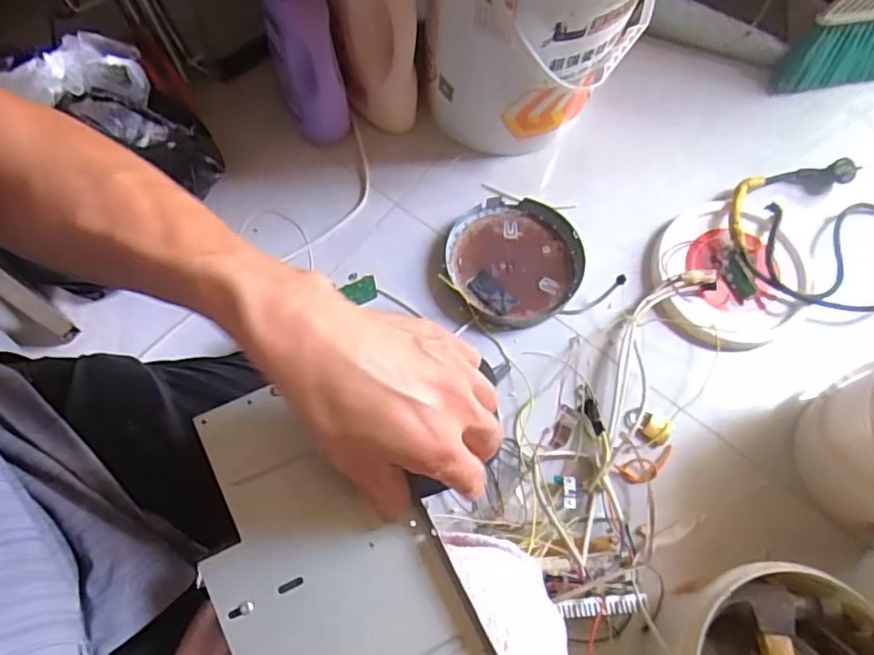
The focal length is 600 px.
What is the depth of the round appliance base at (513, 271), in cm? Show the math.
Opposite edges: (442, 265), (585, 265)
True size: about 21.2 cm
Size in the image = 585 - 442 = 143 px
Distance from the camera = focal length * true size / size in the image = 600 * 21.2 / 143 = 89.0 cm
